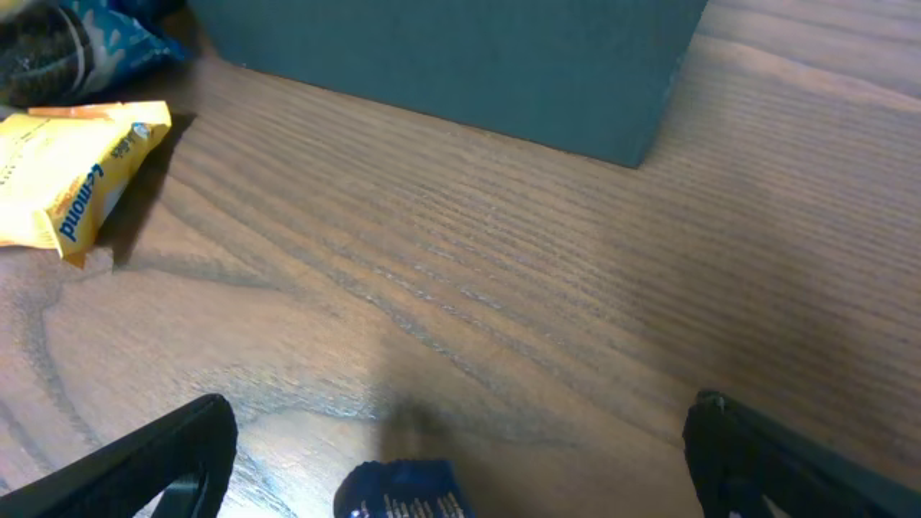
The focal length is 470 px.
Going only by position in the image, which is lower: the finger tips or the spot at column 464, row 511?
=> the spot at column 464, row 511
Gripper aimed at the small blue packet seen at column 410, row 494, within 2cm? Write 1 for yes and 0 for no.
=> 0
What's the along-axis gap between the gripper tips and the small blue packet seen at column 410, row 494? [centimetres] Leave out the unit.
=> 1.0
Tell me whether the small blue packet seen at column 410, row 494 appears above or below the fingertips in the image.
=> below
